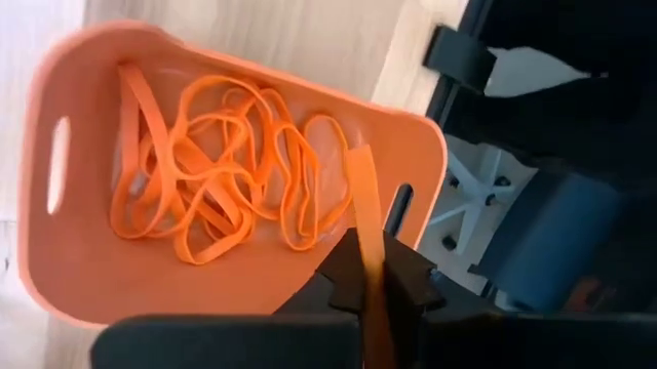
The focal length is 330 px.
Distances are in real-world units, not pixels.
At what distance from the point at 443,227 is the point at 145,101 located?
153.3 cm

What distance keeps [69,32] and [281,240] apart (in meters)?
0.131

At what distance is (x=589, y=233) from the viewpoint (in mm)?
978

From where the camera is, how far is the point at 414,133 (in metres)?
0.158

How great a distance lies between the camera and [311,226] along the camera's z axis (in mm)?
194

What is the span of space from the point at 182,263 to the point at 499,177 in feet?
4.713

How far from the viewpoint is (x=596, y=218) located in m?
0.959

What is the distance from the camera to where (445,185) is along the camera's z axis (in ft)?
4.586

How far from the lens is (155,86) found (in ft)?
0.481

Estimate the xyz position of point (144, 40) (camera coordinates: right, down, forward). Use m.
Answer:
(-0.061, -0.048, 0.107)

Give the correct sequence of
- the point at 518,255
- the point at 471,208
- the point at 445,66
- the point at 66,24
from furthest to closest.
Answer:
the point at 471,208
the point at 518,255
the point at 445,66
the point at 66,24

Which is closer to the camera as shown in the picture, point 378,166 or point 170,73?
point 170,73

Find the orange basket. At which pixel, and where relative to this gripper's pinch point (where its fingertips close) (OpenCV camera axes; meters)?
(71, 255), offset (-0.105, 0.006, 0.010)

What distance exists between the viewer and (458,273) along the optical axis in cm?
170.9

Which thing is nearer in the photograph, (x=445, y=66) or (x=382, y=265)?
(x=382, y=265)

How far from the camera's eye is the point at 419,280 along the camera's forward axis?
0.226 feet

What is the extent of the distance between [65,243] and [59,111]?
0.050m

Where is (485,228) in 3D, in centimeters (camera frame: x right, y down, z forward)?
(68.9, 18.1, 148.6)
